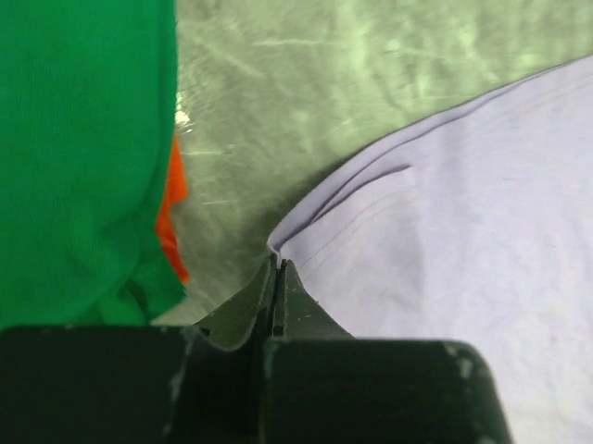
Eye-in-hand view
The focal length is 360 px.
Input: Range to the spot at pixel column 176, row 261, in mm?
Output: 159
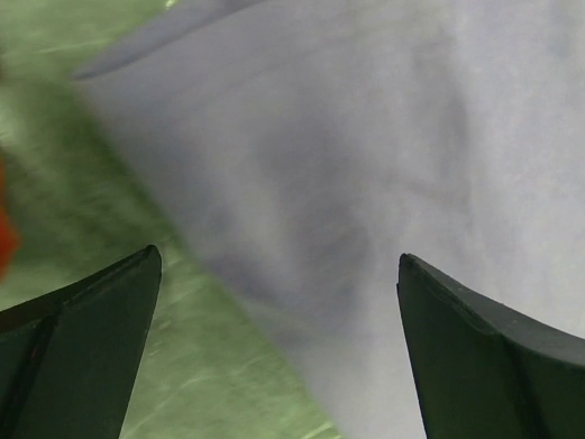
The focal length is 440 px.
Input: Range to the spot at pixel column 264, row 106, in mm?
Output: 147
